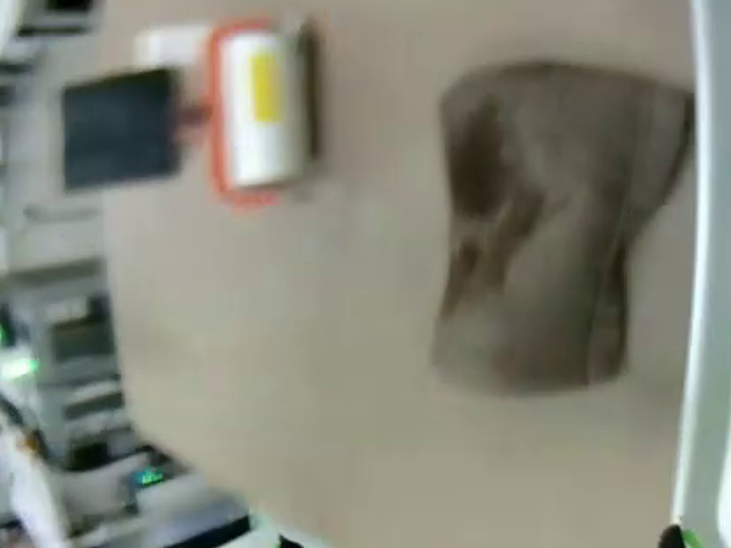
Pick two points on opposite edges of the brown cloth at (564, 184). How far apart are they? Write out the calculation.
Actual span: about 16.4 cm
Endpoints: (557, 388), (569, 65)
Span in the image = sqrt((569 - 557)^2 + (388 - 65)^2) = 323 px
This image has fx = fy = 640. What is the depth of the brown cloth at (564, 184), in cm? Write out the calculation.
Depth = focal length * actual span / span in the image = 640 * 16.4 / 323 = 32.5 cm
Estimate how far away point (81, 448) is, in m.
1.904
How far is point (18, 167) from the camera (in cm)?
375.3
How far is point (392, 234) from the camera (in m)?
0.405
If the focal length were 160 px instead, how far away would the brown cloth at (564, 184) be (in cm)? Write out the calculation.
Depth = focal length * actual span / span in the image = 160 * 16.4 / 323 = 8.1 cm
